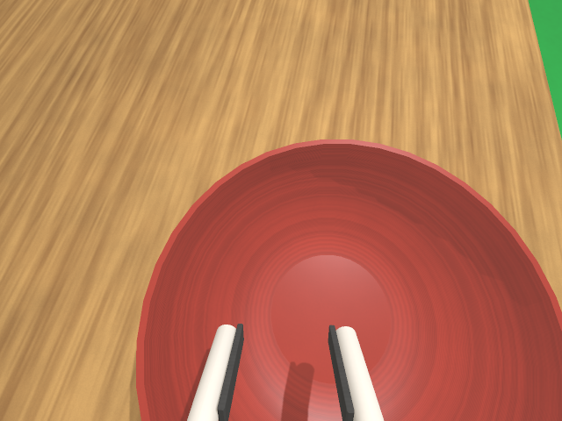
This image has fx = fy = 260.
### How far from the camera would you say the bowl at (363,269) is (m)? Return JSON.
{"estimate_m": 0.165}

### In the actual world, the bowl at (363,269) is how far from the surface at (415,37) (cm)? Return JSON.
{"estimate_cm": 23.4}

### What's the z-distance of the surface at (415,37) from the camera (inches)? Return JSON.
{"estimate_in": 9.7}

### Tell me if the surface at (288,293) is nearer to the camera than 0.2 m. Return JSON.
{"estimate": true}

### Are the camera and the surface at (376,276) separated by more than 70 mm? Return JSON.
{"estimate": true}

